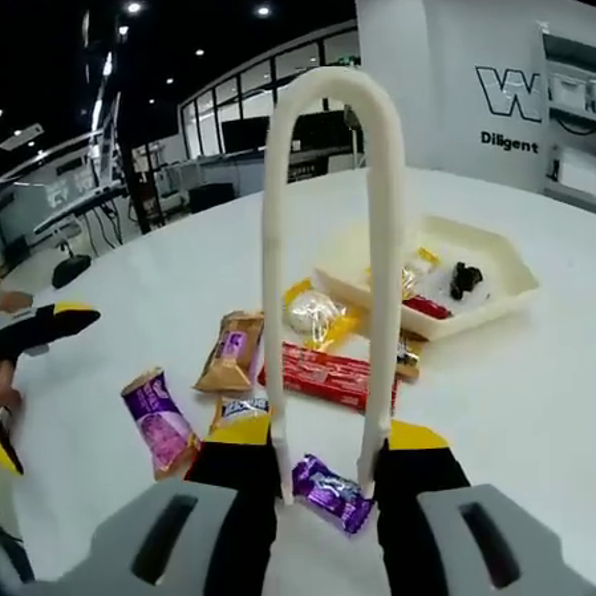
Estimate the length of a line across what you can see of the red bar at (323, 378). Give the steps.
Actual size ≈ 2.7 cm
Opposite edges: (319, 396), (329, 354)
Apparent size = sqrt((329 - 319)^2 + (396 - 354)^2) = 43 px
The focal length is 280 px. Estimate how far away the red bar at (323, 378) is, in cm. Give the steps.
Distance from the camera = focal length * actual size / apparent size = 280 * 2.7 / 43 = 17.6 cm
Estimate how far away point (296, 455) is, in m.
0.132
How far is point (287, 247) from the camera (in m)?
0.363
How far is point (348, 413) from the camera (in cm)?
15.4
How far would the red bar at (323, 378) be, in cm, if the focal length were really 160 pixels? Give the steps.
Distance from the camera = focal length * actual size / apparent size = 160 * 2.7 / 43 = 10.0 cm
